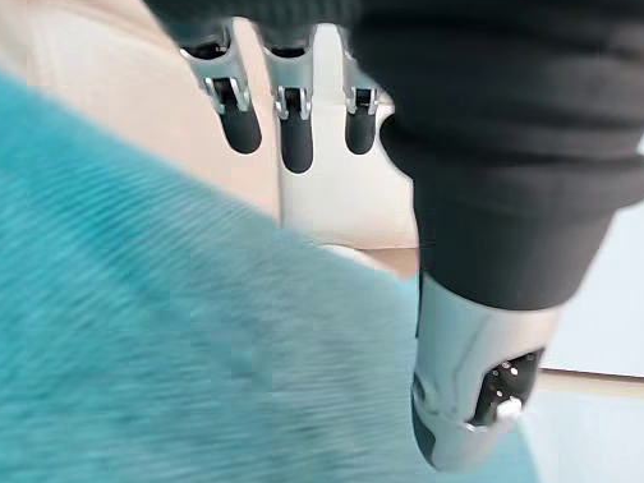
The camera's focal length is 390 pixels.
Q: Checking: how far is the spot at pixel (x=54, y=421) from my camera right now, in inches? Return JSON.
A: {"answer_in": 3.5}
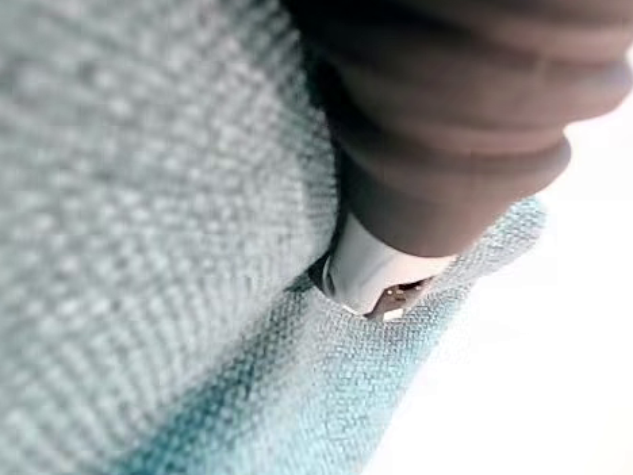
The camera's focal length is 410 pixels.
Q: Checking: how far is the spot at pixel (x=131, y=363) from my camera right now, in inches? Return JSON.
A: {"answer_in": 2.9}
